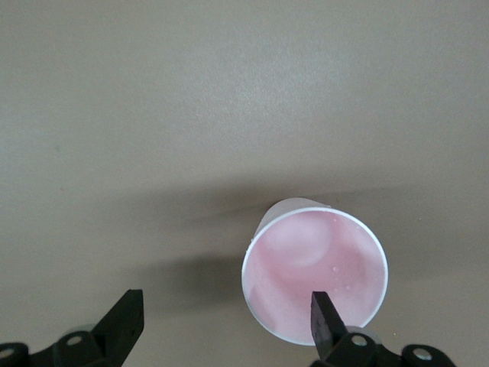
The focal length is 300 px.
In the wrist camera frame, the gripper points at the pink cup by going up.
The remaining forward travel before the fingers are even with the pink cup is 0.066 metres.
Centering the tool tip on the pink cup calls for a sideways translation of 0.059 metres to the right.
